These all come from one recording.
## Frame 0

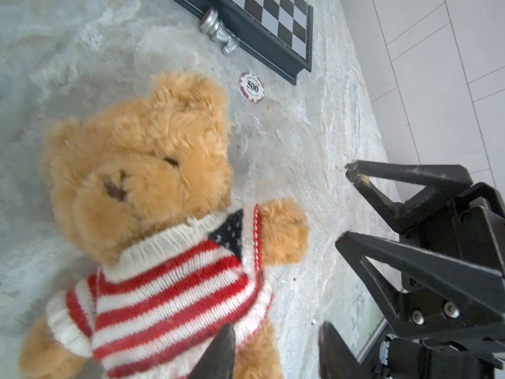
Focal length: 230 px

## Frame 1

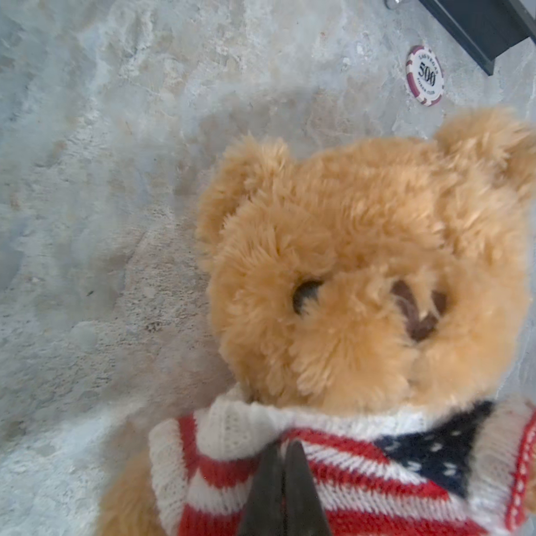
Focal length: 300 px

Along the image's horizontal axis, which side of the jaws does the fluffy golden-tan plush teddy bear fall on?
Right.
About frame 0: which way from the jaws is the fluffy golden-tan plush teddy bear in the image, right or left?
Left.
